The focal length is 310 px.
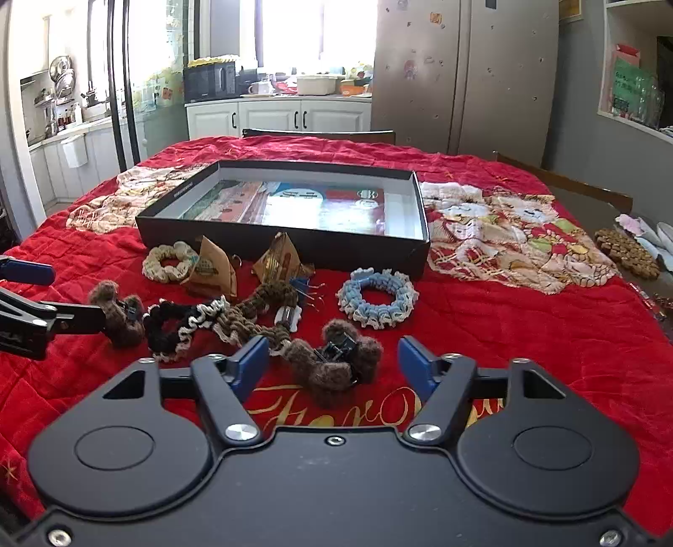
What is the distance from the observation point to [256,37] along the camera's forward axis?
1910mm

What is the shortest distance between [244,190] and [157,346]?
305 millimetres

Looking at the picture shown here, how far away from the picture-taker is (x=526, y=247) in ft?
1.136

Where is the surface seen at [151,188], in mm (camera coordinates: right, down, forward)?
(-336, -140, 494)

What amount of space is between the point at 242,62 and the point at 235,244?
6.814ft

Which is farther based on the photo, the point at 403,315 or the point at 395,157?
the point at 395,157

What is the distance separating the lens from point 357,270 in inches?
10.69

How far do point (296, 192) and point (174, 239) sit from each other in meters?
0.192

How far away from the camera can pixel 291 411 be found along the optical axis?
17.4cm

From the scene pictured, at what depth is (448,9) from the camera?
0.998 meters

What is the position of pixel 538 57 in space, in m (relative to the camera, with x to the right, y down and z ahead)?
(0.970, -0.985, 1.004)

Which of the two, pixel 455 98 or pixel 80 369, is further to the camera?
pixel 455 98

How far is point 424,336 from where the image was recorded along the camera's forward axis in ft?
0.746

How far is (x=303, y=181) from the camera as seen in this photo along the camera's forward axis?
1.533 feet

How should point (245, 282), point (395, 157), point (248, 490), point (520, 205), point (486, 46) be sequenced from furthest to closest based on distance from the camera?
1. point (486, 46)
2. point (395, 157)
3. point (520, 205)
4. point (245, 282)
5. point (248, 490)

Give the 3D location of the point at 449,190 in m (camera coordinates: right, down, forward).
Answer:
(0.185, -0.119, 0.471)

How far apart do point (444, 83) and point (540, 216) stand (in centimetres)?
111.8

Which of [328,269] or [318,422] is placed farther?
[328,269]

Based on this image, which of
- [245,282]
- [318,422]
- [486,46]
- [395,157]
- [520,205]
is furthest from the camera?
[486,46]

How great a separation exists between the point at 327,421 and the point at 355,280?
5.04 inches

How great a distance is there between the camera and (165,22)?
153.2 cm

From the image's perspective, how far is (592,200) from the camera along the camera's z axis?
58.4 centimetres

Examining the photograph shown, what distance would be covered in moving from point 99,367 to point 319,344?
17.7 centimetres
